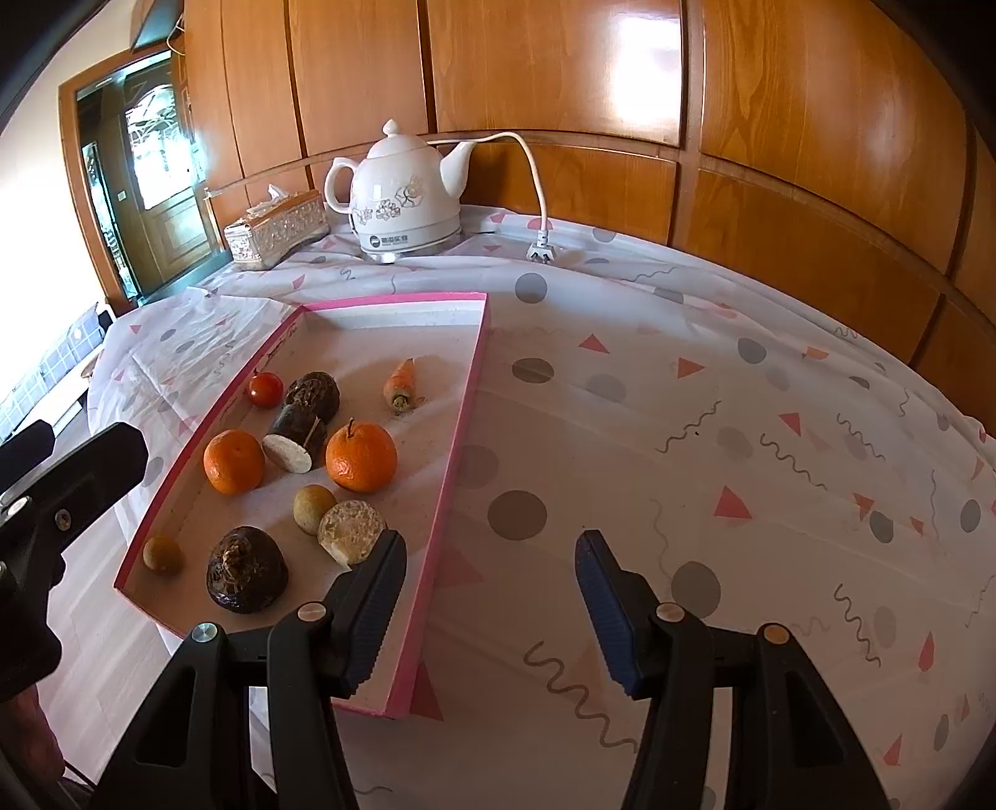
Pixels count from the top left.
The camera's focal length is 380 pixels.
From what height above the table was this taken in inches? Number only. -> 6.9
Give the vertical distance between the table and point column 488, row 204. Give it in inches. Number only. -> 1.5
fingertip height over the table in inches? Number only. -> 2.2
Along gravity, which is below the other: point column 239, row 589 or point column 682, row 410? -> point column 682, row 410
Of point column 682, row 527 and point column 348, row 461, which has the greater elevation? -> point column 348, row 461
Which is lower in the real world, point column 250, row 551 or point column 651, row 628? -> point column 250, row 551
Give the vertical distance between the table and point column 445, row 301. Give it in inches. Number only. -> 0.9
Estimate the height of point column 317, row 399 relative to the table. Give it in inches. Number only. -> 0.8
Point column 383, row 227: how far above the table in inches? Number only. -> 1.6
